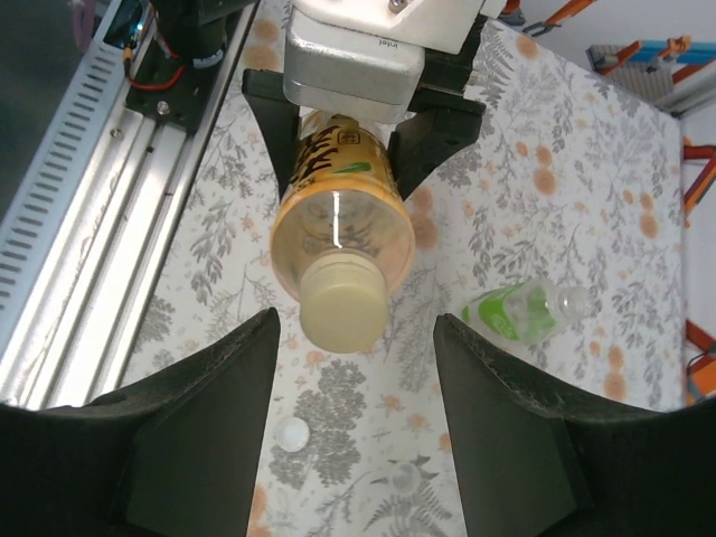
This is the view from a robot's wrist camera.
Prompt: Which way is the loose white cap at pixel (x=293, y=435) from the gripper, left or right?
A: left
B: right
Response: A

Prompt: fingertips—the pale yellow cap at pixel (x=344, y=310) distance?
Response: 0.3 inches.

Prompt: What depth does the camera see the loose white cap at pixel (x=293, y=435) at?
A: 55.4 inches
B: 16.4 inches
C: 30.2 inches
D: 101.7 inches
Response: B

